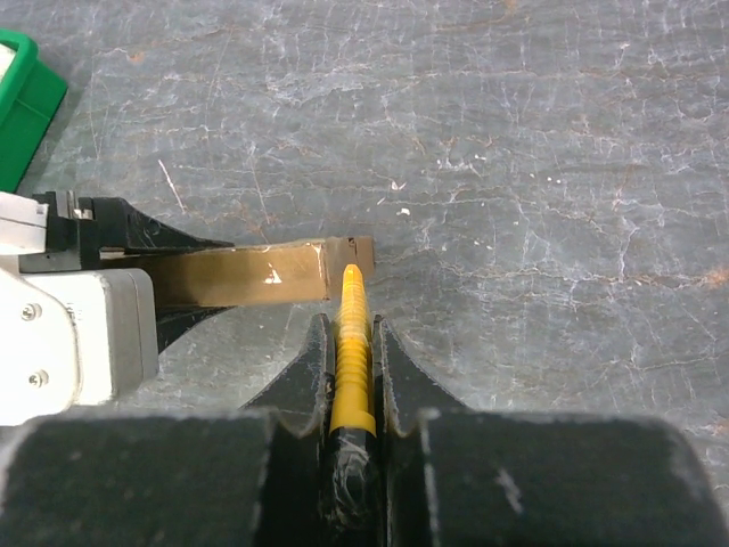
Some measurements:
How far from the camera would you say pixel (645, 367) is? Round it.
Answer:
Roughly 31 centimetres from the viewpoint.
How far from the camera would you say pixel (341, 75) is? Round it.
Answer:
Roughly 42 centimetres from the viewpoint.
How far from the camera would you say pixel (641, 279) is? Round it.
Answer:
Roughly 32 centimetres from the viewpoint.
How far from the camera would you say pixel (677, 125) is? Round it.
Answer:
Roughly 34 centimetres from the viewpoint.
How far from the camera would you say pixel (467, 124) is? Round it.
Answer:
Roughly 38 centimetres from the viewpoint.
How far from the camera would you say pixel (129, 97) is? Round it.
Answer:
Roughly 47 centimetres from the viewpoint.
